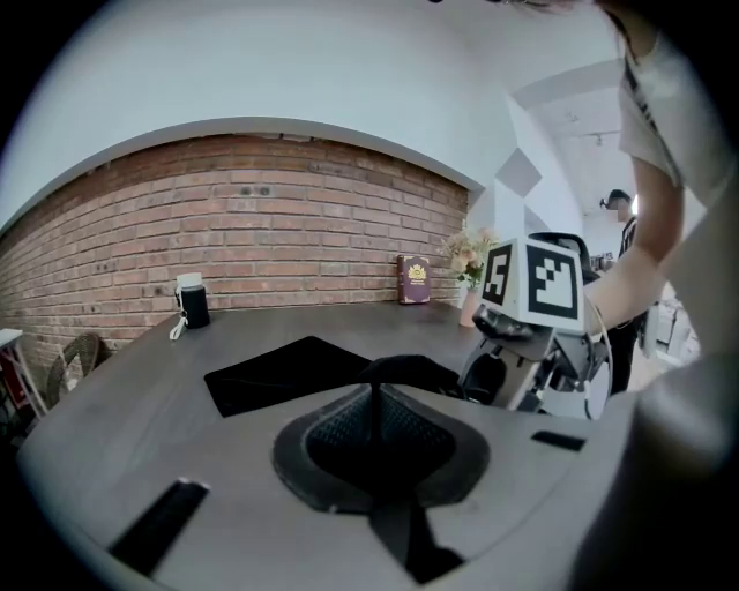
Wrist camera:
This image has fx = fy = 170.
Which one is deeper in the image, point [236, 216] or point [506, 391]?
Point [236, 216]
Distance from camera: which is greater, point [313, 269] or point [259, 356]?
Point [313, 269]
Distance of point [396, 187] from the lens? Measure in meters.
~0.739 m
